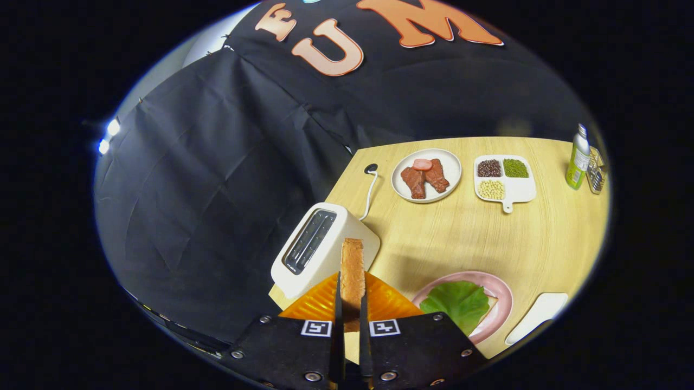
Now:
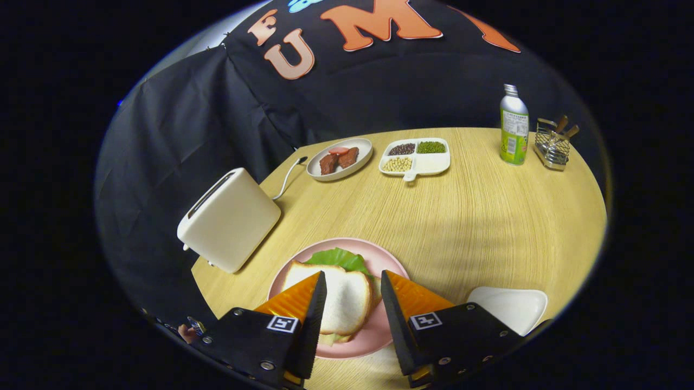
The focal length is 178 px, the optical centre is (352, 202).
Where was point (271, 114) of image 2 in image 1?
[315, 114]
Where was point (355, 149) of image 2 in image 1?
[438, 162]
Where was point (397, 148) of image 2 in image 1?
[483, 165]
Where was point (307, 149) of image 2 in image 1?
[369, 152]
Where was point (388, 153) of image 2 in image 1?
[477, 172]
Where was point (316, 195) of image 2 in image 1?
[413, 219]
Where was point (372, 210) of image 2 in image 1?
[479, 240]
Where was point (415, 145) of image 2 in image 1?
[500, 163]
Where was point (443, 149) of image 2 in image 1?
[527, 172]
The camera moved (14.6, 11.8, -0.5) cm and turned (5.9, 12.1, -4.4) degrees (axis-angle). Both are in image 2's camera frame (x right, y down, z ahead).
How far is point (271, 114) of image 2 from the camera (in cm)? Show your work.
Match in image 1: (315, 114)
Lens distortion: too large to triangulate
Depth ≈ 94.6 cm
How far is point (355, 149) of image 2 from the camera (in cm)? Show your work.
Match in image 1: (438, 162)
Lens distortion: too large to triangulate
Depth ≈ 52.2 cm
